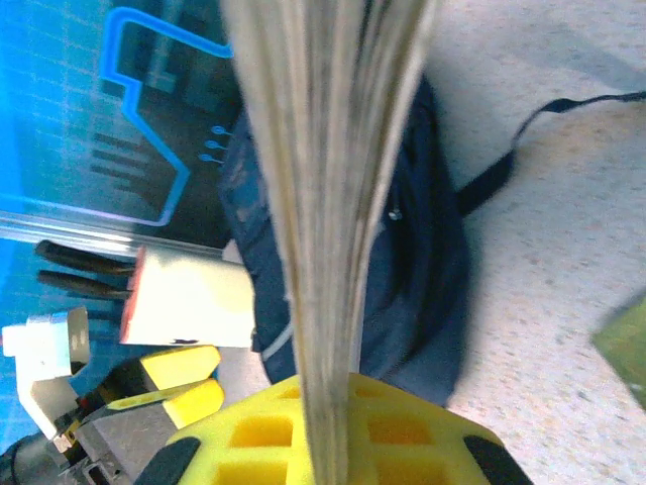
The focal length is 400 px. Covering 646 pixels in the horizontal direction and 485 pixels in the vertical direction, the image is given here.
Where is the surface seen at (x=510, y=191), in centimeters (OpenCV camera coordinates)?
(13.5, -4.0, 28.6)

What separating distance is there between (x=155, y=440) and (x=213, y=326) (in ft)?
1.252

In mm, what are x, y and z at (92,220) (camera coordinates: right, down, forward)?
(-486, -54, 822)

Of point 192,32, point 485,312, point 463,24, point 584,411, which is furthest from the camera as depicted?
point 192,32

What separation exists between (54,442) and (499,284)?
299mm

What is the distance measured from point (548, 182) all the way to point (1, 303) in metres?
0.903

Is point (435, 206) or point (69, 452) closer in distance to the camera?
point (69, 452)

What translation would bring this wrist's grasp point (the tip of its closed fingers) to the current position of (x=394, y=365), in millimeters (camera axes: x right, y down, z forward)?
(48, 49, 186)

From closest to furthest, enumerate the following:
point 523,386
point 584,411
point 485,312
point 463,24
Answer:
point 584,411 → point 523,386 → point 485,312 → point 463,24

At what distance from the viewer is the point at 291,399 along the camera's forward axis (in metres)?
0.075

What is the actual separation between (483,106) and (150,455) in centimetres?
33.7

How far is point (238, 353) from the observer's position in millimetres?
733

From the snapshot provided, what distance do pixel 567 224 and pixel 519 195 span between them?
4.3 cm

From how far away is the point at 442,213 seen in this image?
0.966 ft

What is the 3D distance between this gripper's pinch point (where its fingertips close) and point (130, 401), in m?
0.187

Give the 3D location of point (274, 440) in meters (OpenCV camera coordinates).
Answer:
(-0.009, 0.035, 0.072)

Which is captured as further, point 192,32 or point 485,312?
point 192,32

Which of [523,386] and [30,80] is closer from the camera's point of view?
[523,386]

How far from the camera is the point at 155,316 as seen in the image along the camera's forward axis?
546 millimetres

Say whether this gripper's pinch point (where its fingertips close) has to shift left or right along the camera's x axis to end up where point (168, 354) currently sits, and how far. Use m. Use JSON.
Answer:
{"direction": "left", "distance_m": 0.133}

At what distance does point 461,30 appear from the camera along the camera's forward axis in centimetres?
35.9

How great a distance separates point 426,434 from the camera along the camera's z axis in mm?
65

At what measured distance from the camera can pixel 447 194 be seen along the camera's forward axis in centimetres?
29.7

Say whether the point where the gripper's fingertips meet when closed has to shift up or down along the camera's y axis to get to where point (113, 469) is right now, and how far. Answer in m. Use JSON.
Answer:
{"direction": "down", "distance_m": 0.086}

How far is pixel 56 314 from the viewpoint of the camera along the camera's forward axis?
249 millimetres

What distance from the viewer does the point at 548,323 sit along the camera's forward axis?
245 millimetres
